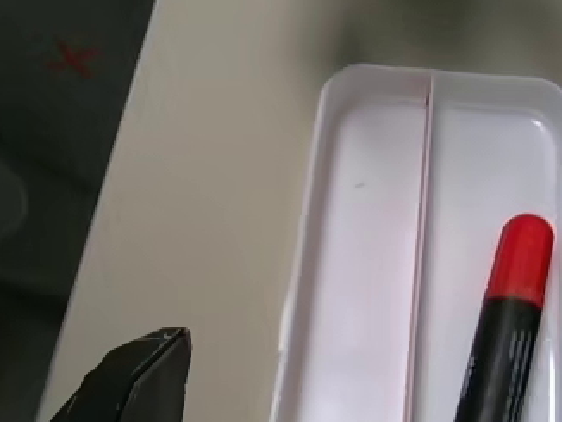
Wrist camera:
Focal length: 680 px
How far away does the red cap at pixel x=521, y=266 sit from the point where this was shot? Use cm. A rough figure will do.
20cm
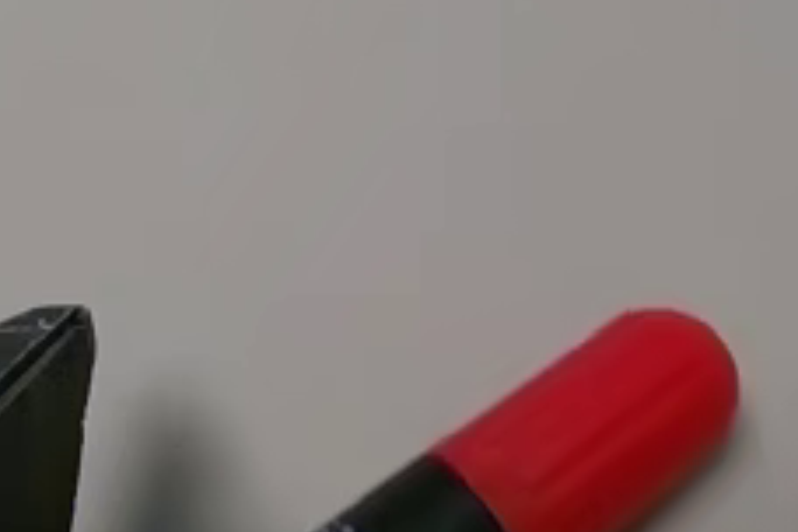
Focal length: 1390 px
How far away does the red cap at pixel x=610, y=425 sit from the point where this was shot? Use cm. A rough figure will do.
13cm
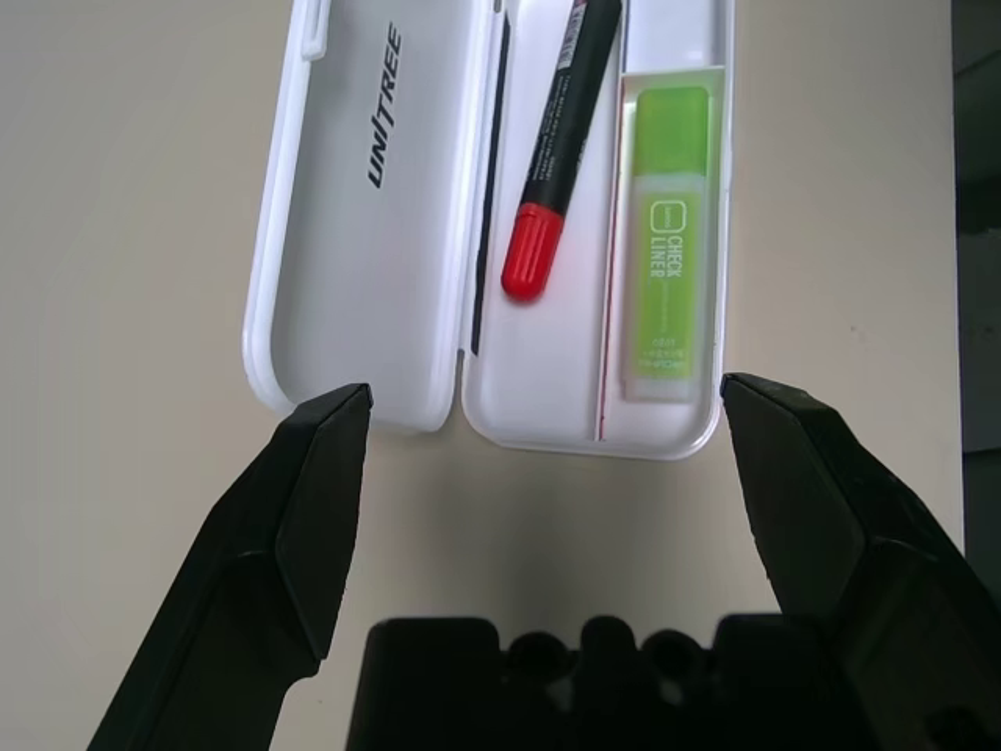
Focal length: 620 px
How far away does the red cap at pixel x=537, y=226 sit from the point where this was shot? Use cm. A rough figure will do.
22cm
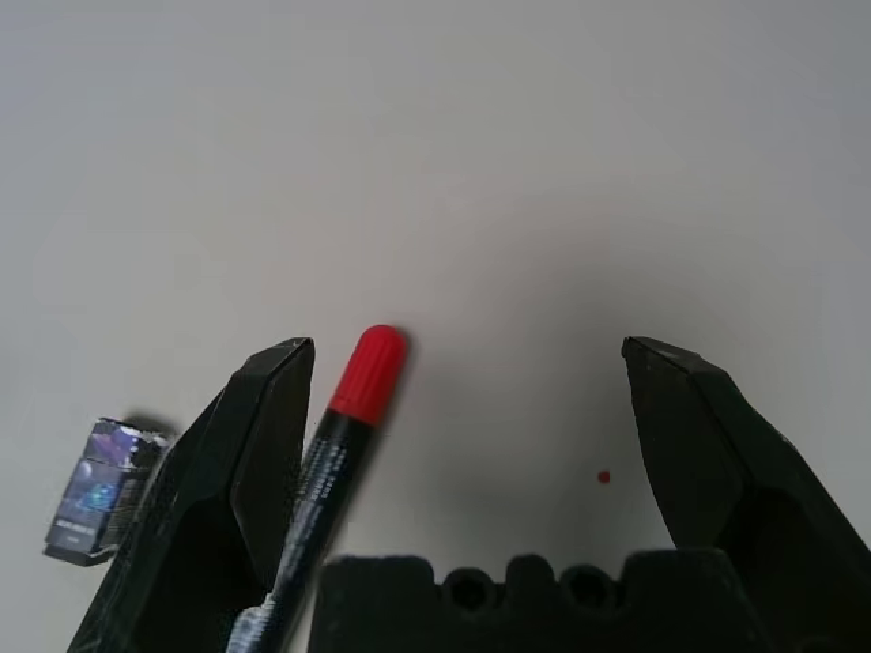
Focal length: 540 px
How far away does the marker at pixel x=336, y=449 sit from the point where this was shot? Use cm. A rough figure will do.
17cm
